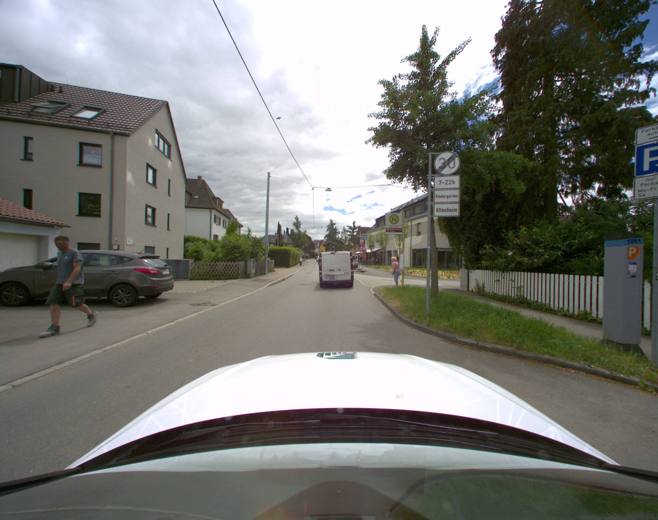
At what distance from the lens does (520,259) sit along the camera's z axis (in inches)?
316

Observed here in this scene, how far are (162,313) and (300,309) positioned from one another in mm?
3845

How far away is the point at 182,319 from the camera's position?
6418 mm

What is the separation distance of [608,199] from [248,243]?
59.7 feet

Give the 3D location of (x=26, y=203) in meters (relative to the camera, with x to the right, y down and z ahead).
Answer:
(-16.55, -2.93, 13.28)

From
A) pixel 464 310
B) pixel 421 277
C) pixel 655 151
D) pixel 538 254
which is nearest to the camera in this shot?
pixel 655 151

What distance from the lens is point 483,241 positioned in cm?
1143

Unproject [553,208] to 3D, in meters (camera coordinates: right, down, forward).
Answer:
(9.04, -2.01, 10.11)

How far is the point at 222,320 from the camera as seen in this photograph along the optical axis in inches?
252

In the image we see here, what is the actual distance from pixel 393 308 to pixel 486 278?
5777mm

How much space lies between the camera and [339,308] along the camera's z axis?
7592 millimetres

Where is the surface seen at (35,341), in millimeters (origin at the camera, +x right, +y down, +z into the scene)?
(-5378, 1484, 4443)

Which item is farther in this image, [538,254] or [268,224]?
[268,224]

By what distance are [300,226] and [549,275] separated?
71541 millimetres

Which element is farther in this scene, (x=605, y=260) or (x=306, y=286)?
(x=306, y=286)

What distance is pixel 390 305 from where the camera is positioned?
7.43 meters

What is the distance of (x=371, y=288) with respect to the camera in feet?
41.7

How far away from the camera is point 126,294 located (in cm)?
749

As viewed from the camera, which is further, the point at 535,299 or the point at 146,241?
the point at 146,241

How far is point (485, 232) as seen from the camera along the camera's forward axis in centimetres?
1119

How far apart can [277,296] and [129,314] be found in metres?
4.96

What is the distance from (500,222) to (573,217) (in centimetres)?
378

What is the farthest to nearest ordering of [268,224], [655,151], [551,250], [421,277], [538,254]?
[421,277] → [268,224] → [538,254] → [551,250] → [655,151]
